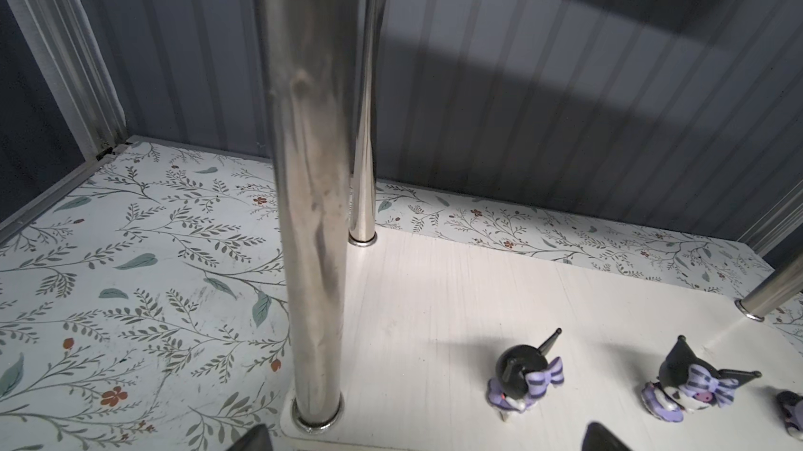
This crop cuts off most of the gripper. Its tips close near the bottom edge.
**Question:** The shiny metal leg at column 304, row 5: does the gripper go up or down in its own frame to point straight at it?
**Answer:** up

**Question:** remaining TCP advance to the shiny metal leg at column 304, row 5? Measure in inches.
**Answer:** 0.7

